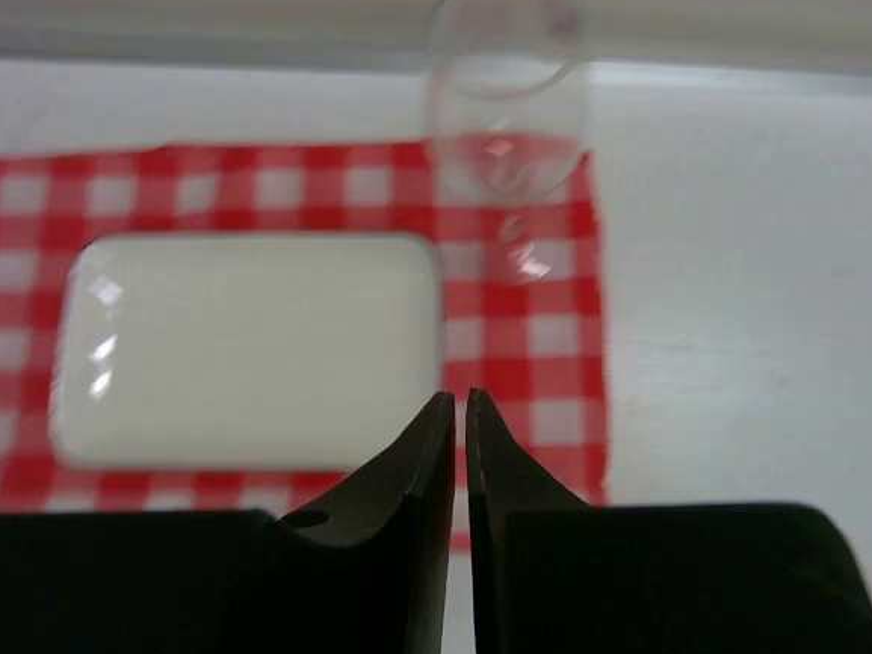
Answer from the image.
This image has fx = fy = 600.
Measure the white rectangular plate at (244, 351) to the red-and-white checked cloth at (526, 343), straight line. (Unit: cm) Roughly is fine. 19 centimetres
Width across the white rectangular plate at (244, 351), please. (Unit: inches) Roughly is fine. 6 inches
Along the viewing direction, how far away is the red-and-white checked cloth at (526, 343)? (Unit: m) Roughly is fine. 0.40 metres
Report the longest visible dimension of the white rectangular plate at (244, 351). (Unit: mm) 253 millimetres
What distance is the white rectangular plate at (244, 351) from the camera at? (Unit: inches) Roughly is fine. 16 inches
